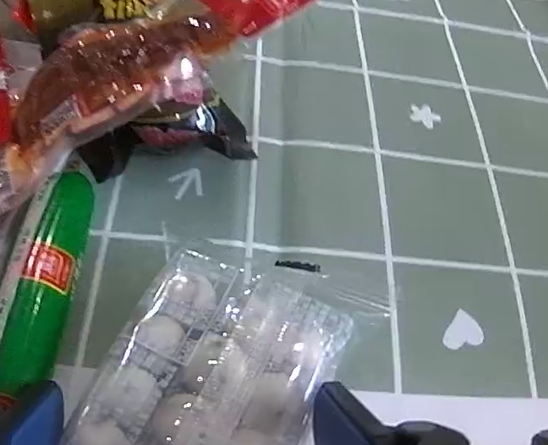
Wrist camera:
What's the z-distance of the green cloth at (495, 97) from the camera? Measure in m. The green cloth at (495, 97) sits 0.273 m from the camera.
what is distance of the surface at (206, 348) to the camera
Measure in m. The distance between the camera and the surface at (206, 348) comes out to 0.143 m.
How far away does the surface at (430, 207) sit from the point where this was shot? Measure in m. The surface at (430, 207) lies at roughly 0.228 m from the camera.
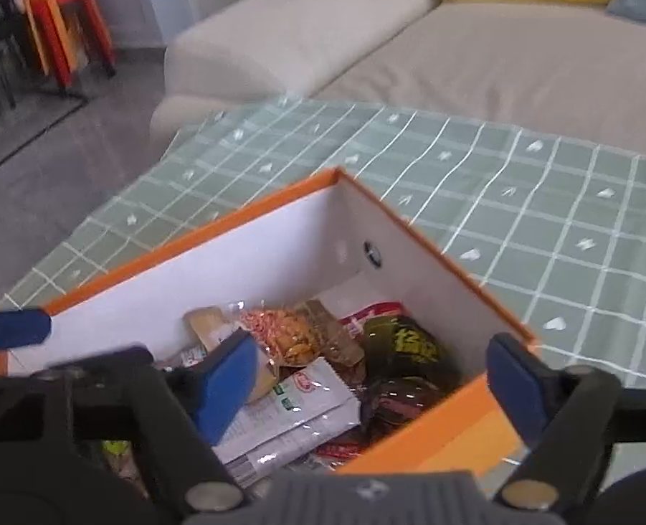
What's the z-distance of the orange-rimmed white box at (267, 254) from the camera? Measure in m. The orange-rimmed white box at (267, 254) sits 0.413 m from the camera.
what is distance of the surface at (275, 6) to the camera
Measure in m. The distance between the camera and the surface at (275, 6) comes out to 0.904 m.
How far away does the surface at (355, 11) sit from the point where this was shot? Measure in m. The surface at (355, 11) lies at roughly 0.914 m from the camera.
